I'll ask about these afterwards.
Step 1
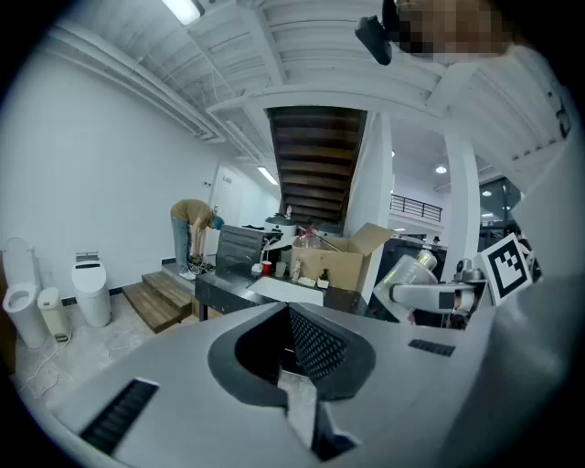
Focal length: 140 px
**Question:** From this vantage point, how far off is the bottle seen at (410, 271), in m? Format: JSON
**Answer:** {"result_m": 0.15}

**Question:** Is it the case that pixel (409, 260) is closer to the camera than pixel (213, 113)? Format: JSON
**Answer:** {"result": true}

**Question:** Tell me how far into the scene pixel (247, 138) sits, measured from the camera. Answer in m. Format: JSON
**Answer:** {"result_m": 2.07}

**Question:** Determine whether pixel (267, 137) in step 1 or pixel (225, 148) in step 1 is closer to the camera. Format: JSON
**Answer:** {"result": "pixel (267, 137) in step 1"}

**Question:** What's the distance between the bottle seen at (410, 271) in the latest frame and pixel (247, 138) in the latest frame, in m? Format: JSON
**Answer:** {"result_m": 2.73}

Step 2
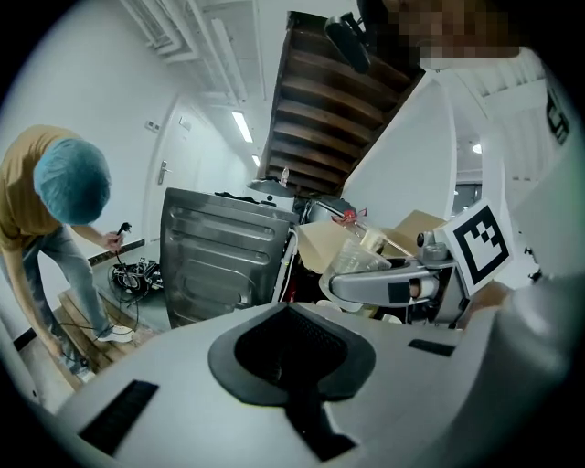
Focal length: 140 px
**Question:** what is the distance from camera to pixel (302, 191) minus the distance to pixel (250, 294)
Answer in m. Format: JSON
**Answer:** {"result_m": 1.86}

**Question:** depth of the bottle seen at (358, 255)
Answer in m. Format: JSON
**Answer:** {"result_m": 0.15}

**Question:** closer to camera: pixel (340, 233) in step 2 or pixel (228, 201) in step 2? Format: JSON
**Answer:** {"result": "pixel (228, 201) in step 2"}

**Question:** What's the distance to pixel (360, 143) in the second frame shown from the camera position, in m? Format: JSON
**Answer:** {"result_m": 1.49}

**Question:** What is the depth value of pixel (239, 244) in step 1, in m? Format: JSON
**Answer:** {"result_m": 1.33}

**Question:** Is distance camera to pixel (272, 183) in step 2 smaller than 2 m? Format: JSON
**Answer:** {"result": true}

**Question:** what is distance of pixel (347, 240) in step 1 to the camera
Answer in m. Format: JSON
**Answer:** {"result_m": 1.48}

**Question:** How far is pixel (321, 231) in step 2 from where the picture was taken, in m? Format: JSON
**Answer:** {"result_m": 0.65}

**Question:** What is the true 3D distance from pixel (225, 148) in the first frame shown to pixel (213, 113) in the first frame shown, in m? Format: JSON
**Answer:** {"result_m": 1.31}

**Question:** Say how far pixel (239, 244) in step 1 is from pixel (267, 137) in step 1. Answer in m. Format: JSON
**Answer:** {"result_m": 1.91}

